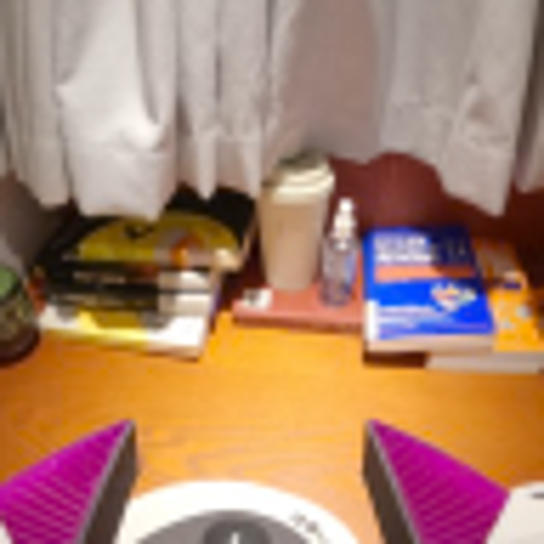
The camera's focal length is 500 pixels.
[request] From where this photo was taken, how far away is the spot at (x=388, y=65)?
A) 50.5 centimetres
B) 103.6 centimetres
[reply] A
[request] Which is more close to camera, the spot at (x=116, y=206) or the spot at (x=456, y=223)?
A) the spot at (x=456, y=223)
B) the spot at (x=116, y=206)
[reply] B
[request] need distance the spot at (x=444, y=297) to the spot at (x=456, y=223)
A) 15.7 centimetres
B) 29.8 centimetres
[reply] A
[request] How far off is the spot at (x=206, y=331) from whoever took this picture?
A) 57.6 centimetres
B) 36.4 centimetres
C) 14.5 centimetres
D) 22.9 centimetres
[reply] A
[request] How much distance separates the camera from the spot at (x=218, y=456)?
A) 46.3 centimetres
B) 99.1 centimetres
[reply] A
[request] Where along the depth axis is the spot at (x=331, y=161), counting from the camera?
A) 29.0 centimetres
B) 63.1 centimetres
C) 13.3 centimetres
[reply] B
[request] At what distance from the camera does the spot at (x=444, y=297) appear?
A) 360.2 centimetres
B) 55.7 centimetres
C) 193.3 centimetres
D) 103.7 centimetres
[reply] B
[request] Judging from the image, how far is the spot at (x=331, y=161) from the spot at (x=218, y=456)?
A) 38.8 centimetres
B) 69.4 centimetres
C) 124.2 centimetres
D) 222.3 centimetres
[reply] A
